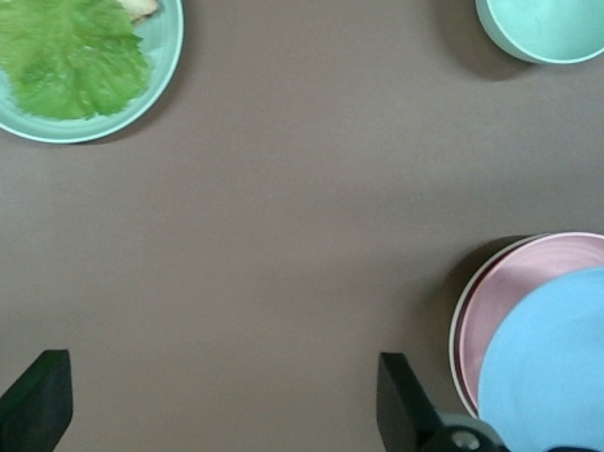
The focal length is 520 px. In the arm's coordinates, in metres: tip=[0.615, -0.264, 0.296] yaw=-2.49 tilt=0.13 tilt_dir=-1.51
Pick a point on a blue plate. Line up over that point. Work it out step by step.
Blue plate: at (581, 368)
Going straight down, the gripper lands at: (221, 266)
Gap right in the picture ≈ 0.270 m
Gap up in the picture ≈ -0.074 m
Picture right, in the arm's axes = (cos(yaw), sin(yaw)) = (cos(-2.49), sin(-2.49)) = (-0.795, -0.606)
Picture up, in the arm's axes = (-sin(yaw), cos(yaw)) = (0.606, -0.795)
Move = gap right × picture right + gap up × picture up = 0.270 × (-0.795, -0.606) + (-0.074) × (0.606, -0.795) = (-0.259, -0.105) m
Goal = tip + move = (0.615, -0.264) + (-0.259, -0.105) = (0.356, -0.369) m
Length of the move = √((-0.259)² + (-0.105)²) = 0.279 m
Lined up already (within 0.02 m)? 0.279 ≥ 0.02, so no
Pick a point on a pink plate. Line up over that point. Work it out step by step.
Pink plate: at (530, 262)
Going straight down, the gripper lands at: (221, 266)
Gap right in the picture ≈ 0.275 m
Gap up in the picture ≈ -0.002 m
Picture right, in the arm's axes = (cos(yaw), sin(yaw)) = (cos(-2.49), sin(-2.49)) = (-0.795, -0.606)
Picture up, in the arm's axes = (-sin(yaw), cos(yaw)) = (0.606, -0.795)
Move = gap right × picture right + gap up × picture up = 0.275 × (-0.795, -0.606) + (-0.002) × (0.606, -0.795) = (-0.220, -0.165) m
Goal = tip + move = (0.615, -0.264) + (-0.220, -0.165) = (0.395, -0.429) m
Length of the move = √((-0.220)² + (-0.165)²) = 0.275 m
Lined up already (within 0.02 m)? 0.275 ≥ 0.02, so no
